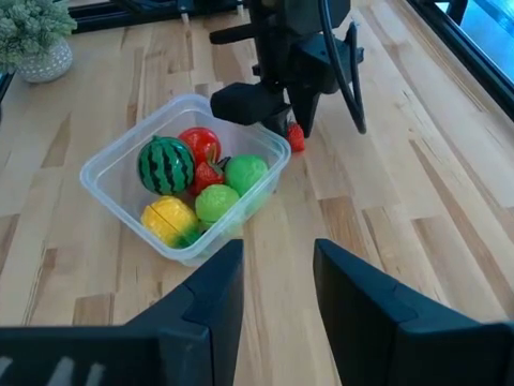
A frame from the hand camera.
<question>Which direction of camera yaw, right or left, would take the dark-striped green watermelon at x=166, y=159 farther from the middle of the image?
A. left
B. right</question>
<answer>B</answer>
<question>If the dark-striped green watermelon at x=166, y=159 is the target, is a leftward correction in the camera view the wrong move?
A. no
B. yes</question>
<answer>A</answer>
